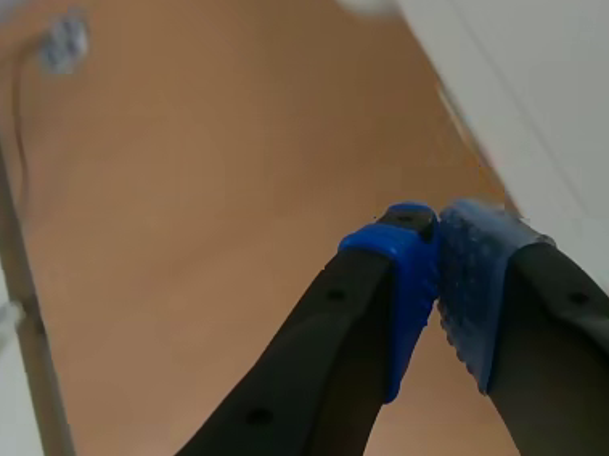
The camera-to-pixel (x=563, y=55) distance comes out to 25 centimeters.
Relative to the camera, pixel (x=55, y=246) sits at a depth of 69 centimeters.
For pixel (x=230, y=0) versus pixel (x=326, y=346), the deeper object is pixel (x=230, y=0).
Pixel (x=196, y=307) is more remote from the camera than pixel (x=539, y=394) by 50 centimeters.
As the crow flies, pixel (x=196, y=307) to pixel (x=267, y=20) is 28 centimeters.
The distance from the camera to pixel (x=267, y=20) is 62 centimeters.
